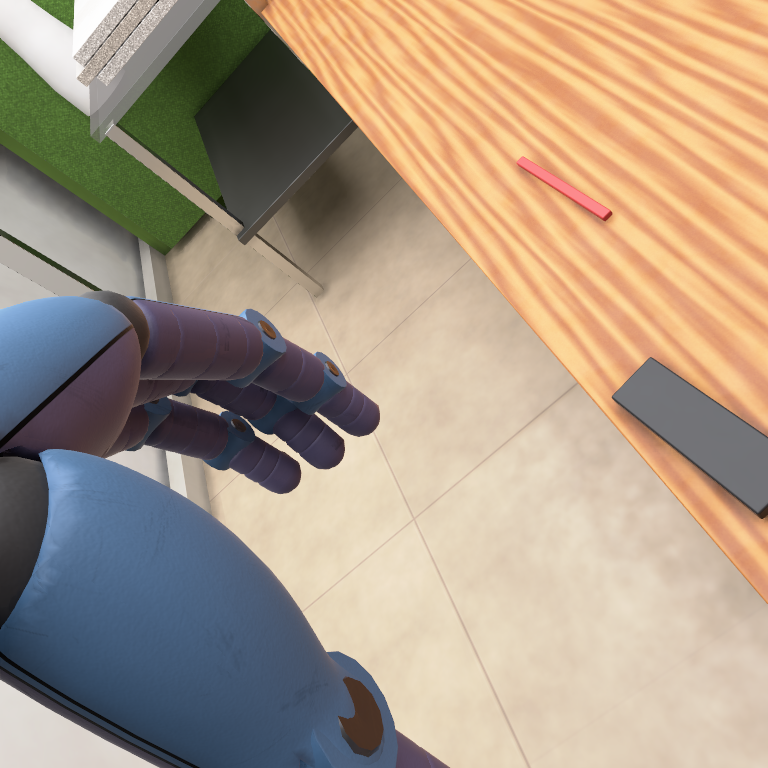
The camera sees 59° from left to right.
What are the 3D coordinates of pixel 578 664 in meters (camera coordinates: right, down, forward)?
(0.368, 0.531, 1.288)

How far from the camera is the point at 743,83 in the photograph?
2.267 ft

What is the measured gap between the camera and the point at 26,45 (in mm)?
2620

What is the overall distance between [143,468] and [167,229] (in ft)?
4.79

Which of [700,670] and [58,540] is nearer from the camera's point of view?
[58,540]

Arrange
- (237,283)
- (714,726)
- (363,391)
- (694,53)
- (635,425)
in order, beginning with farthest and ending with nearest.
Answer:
(237,283) > (363,391) > (714,726) > (694,53) > (635,425)

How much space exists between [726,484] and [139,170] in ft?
10.18

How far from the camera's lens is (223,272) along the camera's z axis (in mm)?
3006

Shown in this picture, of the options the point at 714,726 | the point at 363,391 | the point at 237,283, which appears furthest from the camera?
the point at 237,283

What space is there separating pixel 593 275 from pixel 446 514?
1.03 m

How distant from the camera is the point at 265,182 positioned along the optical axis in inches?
87.91

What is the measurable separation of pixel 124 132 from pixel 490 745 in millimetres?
1774

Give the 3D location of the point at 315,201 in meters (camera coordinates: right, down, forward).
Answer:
(-0.279, -0.743, 2.767)

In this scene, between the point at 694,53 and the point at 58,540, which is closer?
the point at 58,540

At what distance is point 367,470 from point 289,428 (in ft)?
5.49

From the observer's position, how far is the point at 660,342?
618 millimetres

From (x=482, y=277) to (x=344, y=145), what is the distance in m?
1.21

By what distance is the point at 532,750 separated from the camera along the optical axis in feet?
4.17

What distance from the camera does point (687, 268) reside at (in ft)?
2.08

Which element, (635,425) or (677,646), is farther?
(677,646)

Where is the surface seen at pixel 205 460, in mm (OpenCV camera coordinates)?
(-57, 24, 217)

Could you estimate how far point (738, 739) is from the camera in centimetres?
108.0

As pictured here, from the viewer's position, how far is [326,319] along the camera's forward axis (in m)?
2.34
